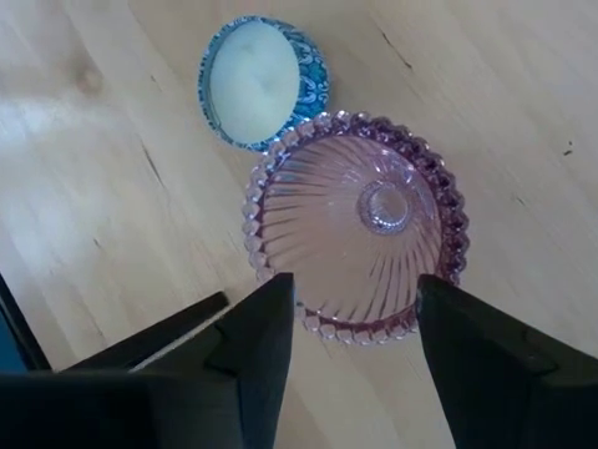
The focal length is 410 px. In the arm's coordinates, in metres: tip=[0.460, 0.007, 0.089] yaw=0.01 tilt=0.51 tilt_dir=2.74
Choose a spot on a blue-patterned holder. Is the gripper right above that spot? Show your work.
Blue-patterned holder: at (314, 75)
Where the gripper would land: (386, 272)
Error right in the picture ≈ -0.051 m
Error up in the picture ≈ 0.073 m
Picture right, in the arm's axes = (cos(yaw), sin(yaw)) = (cos(0.01), sin(0.01)) = (1.000, 0.010)
Picture up, in the arm's axes = (-sin(yaw), cos(yaw)) = (-0.010, 1.000)
Move = error right × picture right + error up × picture up = -0.051 × (1.000, 0.010) + 0.073 × (-0.010, 1.000) = (-0.052, 0.072) m
New position = tip + move = (0.460, 0.007) + (-0.052, 0.072) = (0.408, 0.079) m
Length of the move = √((-0.052)² + 0.072²) = 0.089 m
Lined up (within 0.02 m)? 0.089 ≥ 0.02, so no
